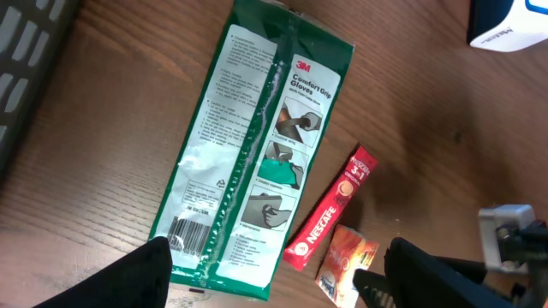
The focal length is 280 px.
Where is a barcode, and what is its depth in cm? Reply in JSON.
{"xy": [187, 234], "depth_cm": 26.8}
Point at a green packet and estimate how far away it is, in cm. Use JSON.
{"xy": [278, 68], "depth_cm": 28.2}
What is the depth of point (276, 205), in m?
0.285
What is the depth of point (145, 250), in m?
0.082
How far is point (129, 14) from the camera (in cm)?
25.5
